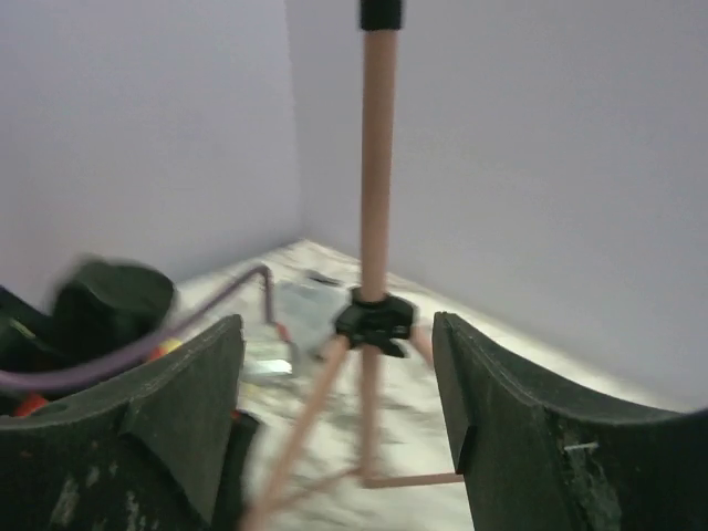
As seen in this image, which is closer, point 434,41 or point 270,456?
point 270,456

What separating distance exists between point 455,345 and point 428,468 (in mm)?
411

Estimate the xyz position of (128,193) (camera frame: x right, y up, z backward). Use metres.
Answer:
(-0.397, 0.131, -0.748)

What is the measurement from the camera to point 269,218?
1.003 m

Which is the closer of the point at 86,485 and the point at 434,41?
the point at 86,485

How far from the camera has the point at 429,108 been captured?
0.666 meters

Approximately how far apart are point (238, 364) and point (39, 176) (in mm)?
690

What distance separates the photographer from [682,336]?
1.704 ft

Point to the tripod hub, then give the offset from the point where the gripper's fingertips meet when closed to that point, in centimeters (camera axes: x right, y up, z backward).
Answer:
[376,321], offset (2.0, -1.8, -16.2)

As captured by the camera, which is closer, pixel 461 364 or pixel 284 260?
pixel 461 364

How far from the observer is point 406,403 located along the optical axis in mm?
559

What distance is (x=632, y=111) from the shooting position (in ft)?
1.607

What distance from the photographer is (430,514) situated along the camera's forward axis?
1.404 feet

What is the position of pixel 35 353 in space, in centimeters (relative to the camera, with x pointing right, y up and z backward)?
(-19.4, -5.1, -25.9)

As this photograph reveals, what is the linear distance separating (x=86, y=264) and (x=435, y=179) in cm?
53.7

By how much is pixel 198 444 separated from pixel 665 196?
56.5cm

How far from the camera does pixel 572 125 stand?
1.764 feet

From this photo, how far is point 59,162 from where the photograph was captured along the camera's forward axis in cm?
65.5
